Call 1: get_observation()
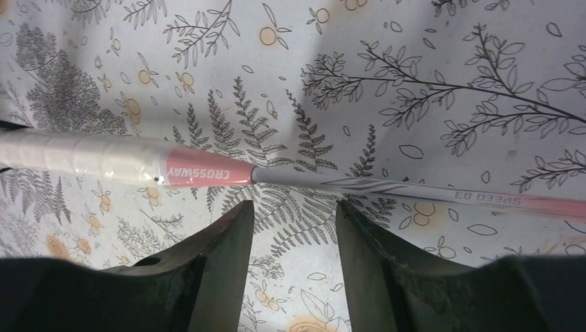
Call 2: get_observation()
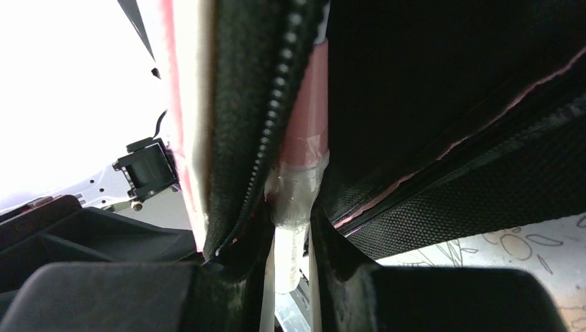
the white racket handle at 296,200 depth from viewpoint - 4.7 inches
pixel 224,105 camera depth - 2.5 inches
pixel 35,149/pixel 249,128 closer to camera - Pixel 249,128
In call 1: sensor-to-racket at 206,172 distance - 5.5 inches
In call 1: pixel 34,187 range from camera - 11.3 inches
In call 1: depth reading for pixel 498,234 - 4.9 inches
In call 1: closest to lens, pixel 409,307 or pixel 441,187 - Pixel 409,307
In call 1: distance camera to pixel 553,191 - 4.4 inches
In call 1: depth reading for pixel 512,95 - 4.2 inches
